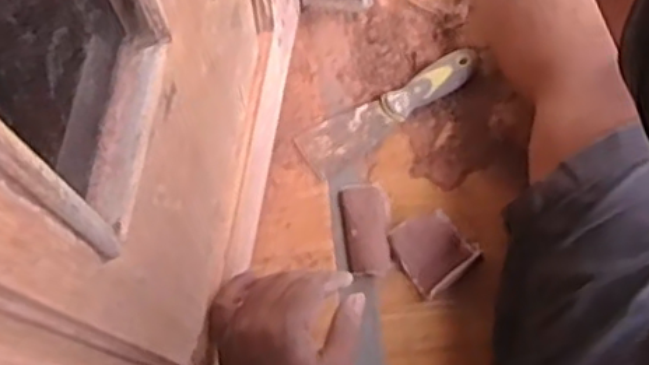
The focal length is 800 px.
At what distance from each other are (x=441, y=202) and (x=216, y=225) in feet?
0.875

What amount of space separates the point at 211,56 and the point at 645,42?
24.0 cm

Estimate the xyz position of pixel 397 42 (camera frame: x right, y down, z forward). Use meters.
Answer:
(0.072, -0.138, 0.783)

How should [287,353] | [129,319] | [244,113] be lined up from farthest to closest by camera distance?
[244,113], [287,353], [129,319]

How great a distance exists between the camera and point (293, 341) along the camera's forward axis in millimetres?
523

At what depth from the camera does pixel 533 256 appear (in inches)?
25.59

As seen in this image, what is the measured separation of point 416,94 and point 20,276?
550 millimetres

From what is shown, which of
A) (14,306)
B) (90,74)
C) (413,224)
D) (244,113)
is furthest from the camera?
(413,224)

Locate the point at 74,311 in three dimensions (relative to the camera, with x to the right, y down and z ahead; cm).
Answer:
(-9.0, 4.6, 29.3)

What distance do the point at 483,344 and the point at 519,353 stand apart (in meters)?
0.062

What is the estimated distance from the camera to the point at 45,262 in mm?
255

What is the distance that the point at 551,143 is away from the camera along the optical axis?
2.156ft

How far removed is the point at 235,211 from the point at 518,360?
0.253m

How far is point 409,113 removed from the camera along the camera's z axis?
74.8 cm

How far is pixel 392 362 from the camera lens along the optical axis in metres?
0.692

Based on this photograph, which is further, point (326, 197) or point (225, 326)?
point (326, 197)

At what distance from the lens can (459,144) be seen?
75.6cm

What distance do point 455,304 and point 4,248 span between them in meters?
0.523

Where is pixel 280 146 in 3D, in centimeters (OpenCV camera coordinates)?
(-4.0, -3.4, 74.0)

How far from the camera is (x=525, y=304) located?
647 mm

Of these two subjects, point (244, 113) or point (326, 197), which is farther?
point (326, 197)

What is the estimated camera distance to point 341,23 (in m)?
0.781

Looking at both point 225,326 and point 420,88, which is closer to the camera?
point 225,326
